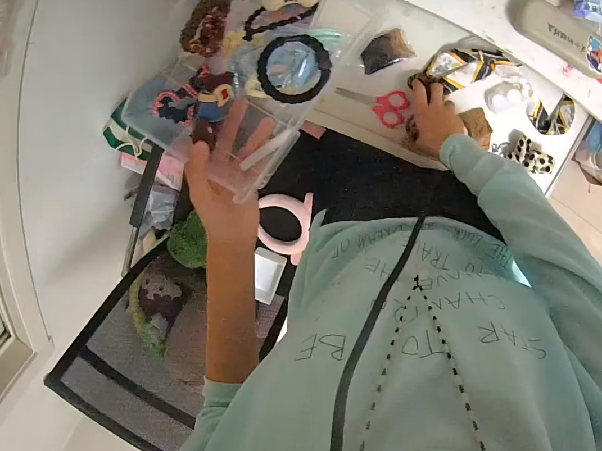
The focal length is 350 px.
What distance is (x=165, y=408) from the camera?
640 millimetres

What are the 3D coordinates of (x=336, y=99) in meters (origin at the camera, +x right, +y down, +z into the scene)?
(0.052, -0.207, 0.536)

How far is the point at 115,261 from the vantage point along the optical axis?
1119 mm

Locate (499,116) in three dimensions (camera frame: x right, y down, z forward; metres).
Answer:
(0.309, -0.190, 0.472)

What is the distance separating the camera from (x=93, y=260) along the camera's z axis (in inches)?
42.96

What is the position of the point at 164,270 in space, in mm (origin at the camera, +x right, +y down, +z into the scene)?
(-572, 166, 1346)

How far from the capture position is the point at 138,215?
0.769m

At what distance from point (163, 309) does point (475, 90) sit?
4.377 feet

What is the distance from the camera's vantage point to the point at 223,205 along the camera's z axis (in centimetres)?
29.7

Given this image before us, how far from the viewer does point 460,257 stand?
34.5 centimetres

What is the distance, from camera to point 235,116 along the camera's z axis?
1.044 ft

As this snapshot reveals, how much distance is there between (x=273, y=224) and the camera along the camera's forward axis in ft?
2.872

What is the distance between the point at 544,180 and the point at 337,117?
14.22 inches

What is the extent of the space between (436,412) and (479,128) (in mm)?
459

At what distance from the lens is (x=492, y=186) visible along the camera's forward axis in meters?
0.336
